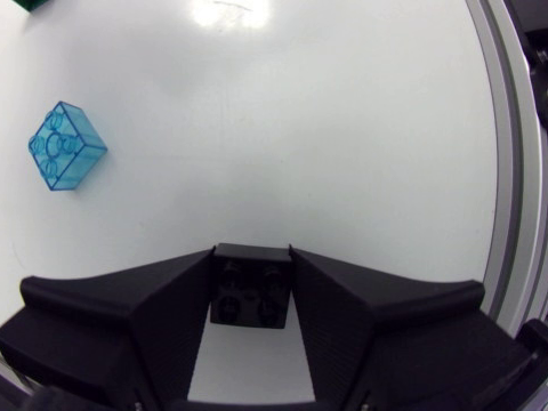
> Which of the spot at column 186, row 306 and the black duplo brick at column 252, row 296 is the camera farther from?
black duplo brick at column 252, row 296
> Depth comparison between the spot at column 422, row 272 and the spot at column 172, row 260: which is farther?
spot at column 422, row 272
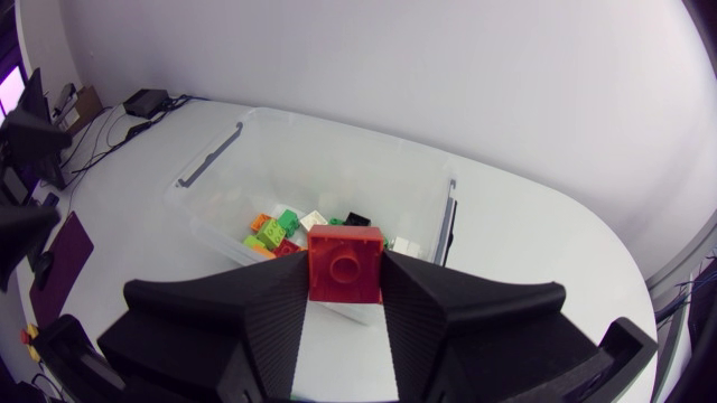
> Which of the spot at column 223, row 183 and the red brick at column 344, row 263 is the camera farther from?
spot at column 223, row 183
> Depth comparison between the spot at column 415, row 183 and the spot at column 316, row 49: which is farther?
spot at column 316, row 49
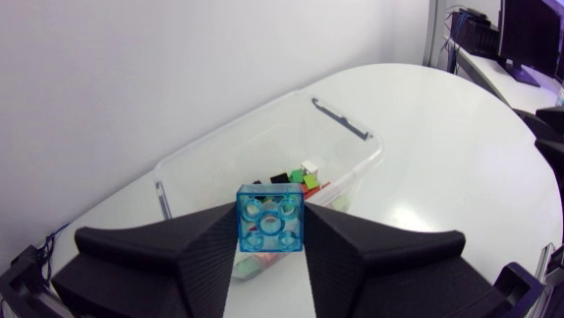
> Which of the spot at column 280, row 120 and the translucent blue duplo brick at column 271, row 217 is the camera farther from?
spot at column 280, row 120
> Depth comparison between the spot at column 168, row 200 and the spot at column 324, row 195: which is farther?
spot at column 168, row 200
